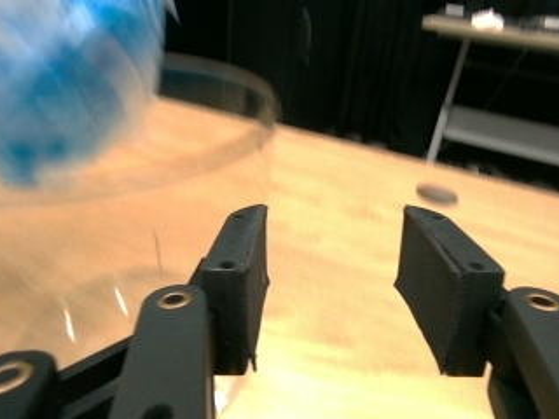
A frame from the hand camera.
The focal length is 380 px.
> how far away is pixel (411, 84) from the camera in this shot
(1) 189 cm (2) 118 cm (3) 301 cm (4) 74 cm
1
> how far away is pixel (397, 178) from the camera in this shot
(1) 30 cm (2) 46 cm (3) 13 cm (4) 20 cm
2
> how far away is pixel (474, 264) from the camera in this shot
(1) 13 cm (2) 4 cm (3) 24 cm (4) 7 cm
4
> how far away is pixel (439, 49) from the camera in this shot
(1) 313 cm (2) 97 cm (3) 174 cm
3
